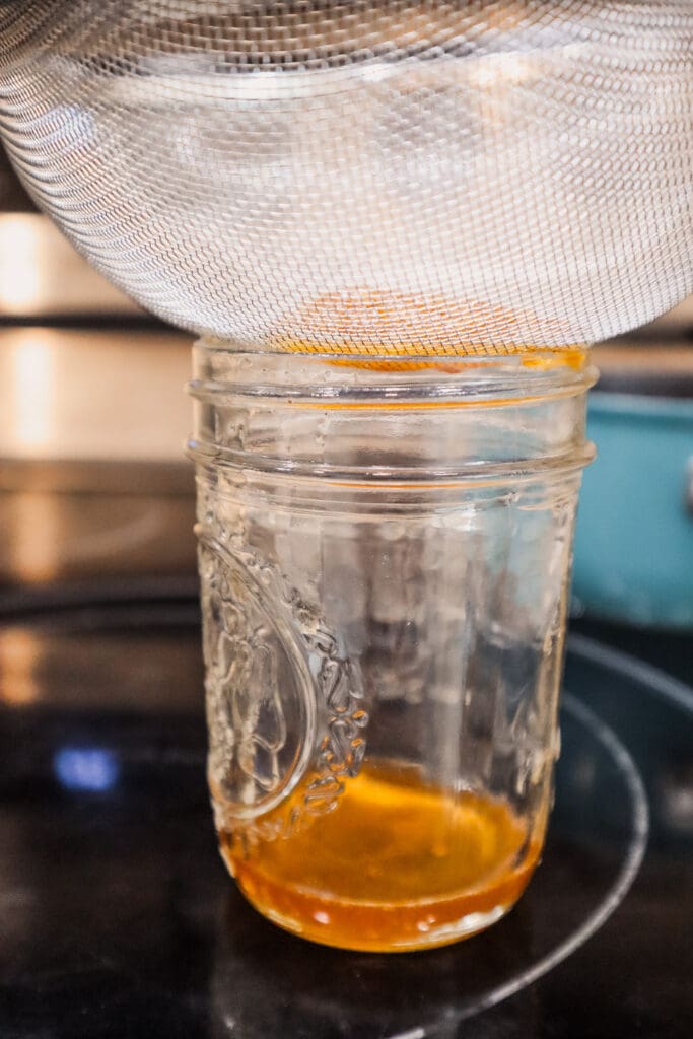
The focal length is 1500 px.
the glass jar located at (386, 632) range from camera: 27.0 centimetres
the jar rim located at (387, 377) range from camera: 25.9 centimetres
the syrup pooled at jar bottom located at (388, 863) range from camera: 26.1 centimetres
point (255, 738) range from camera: 27.6 centimetres
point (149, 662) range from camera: 38.1 centimetres
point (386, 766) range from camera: 27.0 centimetres
